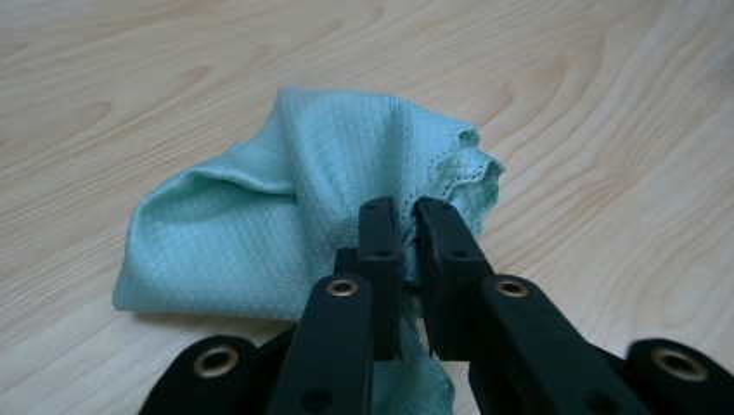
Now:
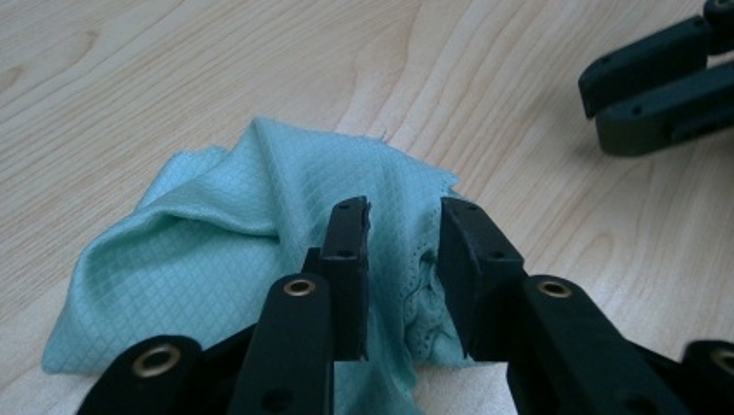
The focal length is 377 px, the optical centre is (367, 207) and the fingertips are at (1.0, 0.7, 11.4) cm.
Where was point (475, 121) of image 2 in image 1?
[655, 113]
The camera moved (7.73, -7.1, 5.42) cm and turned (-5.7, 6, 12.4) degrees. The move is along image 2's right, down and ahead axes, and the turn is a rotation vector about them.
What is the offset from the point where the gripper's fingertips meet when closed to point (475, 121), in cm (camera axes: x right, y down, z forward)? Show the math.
Same point in image 1: (655, 113)
Lens distortion: small
Without the rotation = (655, 113) rotated by (5.7, -6, -12.4) degrees = (577, 26)
Shift in x = 577 - 475 = 102 px
Pixels from centre = 577 - 367 = 210 px
Depth = (focal length × move right - pixels from centre × move ahead) / shift = (377 × 7.73 - 210 × 5.42) / 102 = (2914.21 - 1138.2) / 102 = 1776.01 / 102 = 17.4 cm
Right of the camera = (x - centre x) × depth / focal length = (475 - 367) × 17.4 / 377 = 5.0 cm
Down from the camera = (y - centre y) × depth / focal length = (121 - 207) × 17.4 / 377 = -4.0 cm
Offset = (right, down, depth) - fingertips = (5.0, -4.0, 17.4) - (1.0, 0.7, 11.4) = (4.0, -4.7, 6.0) cm
Would closing now pinch that exact spot? no
